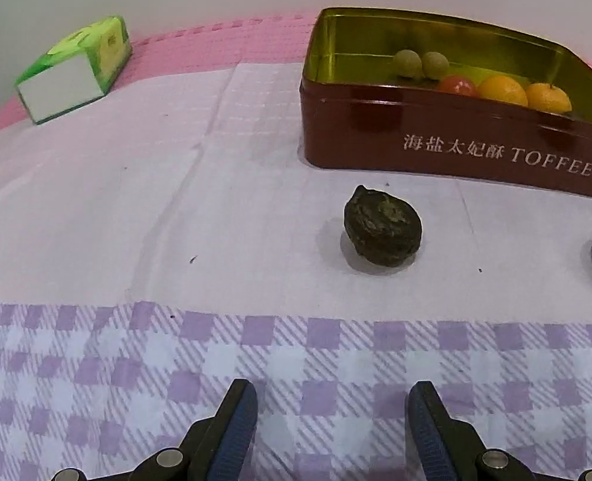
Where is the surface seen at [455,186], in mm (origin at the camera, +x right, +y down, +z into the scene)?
(85, -31, 181)

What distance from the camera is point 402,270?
0.149 metres

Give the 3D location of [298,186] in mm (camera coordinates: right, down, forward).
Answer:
(1, -28, 188)

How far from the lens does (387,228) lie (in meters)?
0.137

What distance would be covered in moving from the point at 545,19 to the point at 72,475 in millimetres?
571

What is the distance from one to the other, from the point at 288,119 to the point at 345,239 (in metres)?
0.110

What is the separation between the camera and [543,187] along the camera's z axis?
0.178 meters

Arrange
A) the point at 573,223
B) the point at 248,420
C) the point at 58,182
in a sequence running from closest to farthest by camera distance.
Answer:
the point at 248,420 → the point at 573,223 → the point at 58,182

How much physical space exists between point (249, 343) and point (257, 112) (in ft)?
0.559

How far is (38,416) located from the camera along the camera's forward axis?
11.8 cm

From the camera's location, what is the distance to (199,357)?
126 millimetres

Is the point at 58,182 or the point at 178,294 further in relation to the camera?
the point at 58,182

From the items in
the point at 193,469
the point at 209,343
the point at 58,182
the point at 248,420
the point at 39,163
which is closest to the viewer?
the point at 193,469

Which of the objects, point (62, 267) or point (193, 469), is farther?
point (62, 267)

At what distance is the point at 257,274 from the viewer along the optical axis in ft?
0.502

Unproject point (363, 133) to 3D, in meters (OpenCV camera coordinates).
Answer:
(0.033, -0.055, 0.176)

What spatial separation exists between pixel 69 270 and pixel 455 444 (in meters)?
0.190

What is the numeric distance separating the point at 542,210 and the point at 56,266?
10.60 inches

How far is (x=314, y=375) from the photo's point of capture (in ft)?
0.398

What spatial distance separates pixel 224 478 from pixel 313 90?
16.1 cm

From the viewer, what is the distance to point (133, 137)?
9.53 inches

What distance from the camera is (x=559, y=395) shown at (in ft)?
0.343

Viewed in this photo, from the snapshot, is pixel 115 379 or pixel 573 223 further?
pixel 573 223
